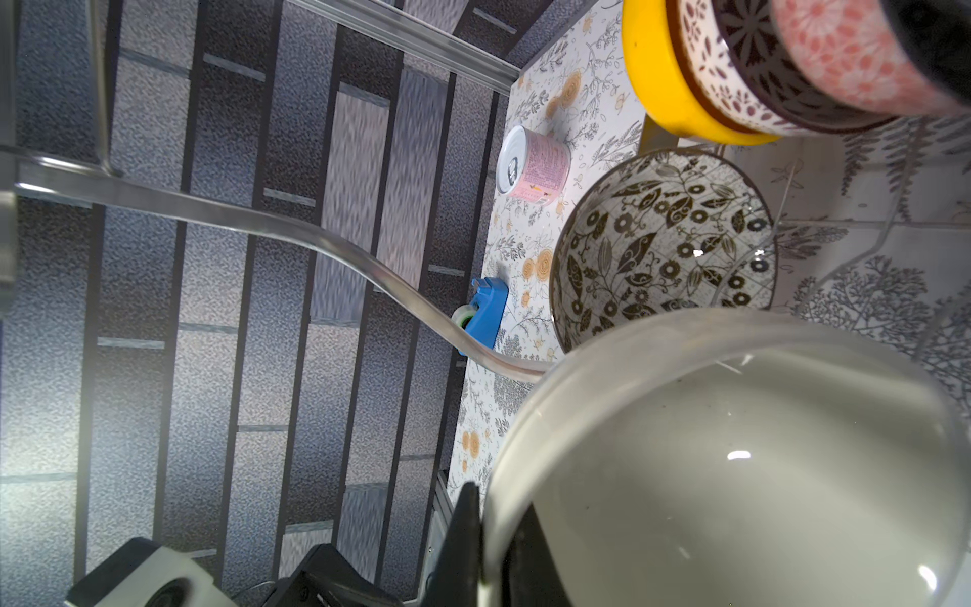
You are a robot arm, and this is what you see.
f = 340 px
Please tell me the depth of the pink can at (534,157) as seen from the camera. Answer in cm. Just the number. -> 38.3
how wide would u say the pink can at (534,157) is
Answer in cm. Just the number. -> 9.3
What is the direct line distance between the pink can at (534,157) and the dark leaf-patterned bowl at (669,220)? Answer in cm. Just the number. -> 22.2
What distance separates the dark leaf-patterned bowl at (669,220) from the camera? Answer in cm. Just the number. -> 19.8
